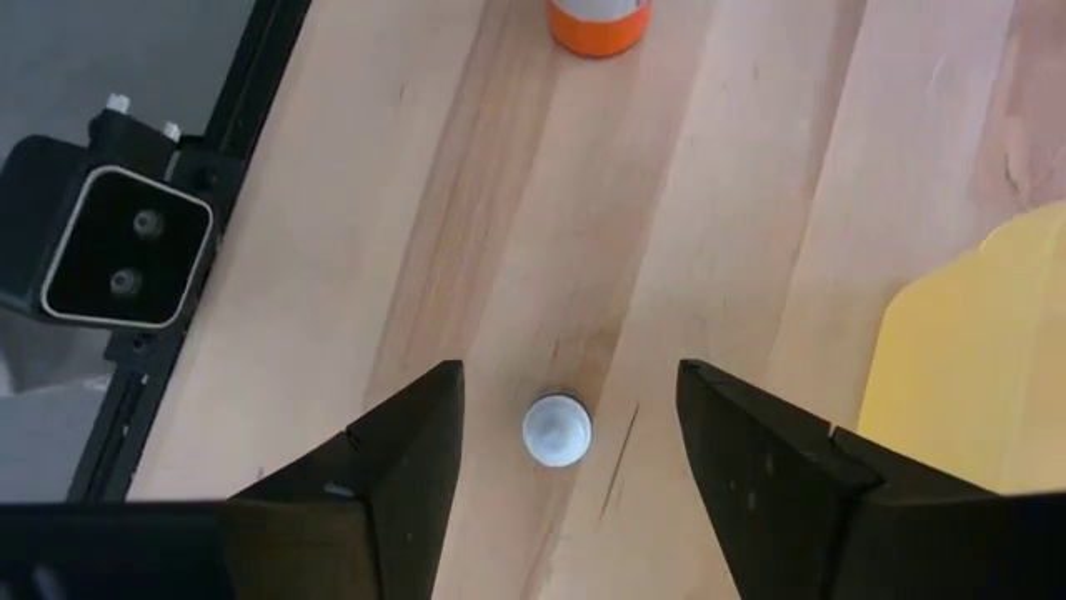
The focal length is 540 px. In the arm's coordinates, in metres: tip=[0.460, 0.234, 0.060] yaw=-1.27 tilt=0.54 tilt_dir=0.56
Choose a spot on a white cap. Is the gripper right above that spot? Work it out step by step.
White cap: at (557, 424)
Spot straight below the gripper: (594, 389)
Error right in the image ≈ -0.008 m
Error up in the image ≈ -0.008 m
Image right, in the arm's axes = (cos(yaw), sin(yaw)) = (cos(-1.27), sin(-1.27)) = (0.296, -0.955)
Image up, in the arm's axes = (-sin(yaw), cos(yaw)) = (0.955, 0.296)
Move = error right · image right + error up · image up = -0.008 · (0.296, -0.955) + (-0.008) · (0.955, 0.296) = (-0.010, 0.005) m
Target = tip + move = (0.460, 0.234) + (-0.010, 0.005) = (0.450, 0.239) m
Distance to move = √((-0.010)² + 0.005²) = 0.011 m
Lined up (within 0.02 m)? 0.011 < 0.02, so yes
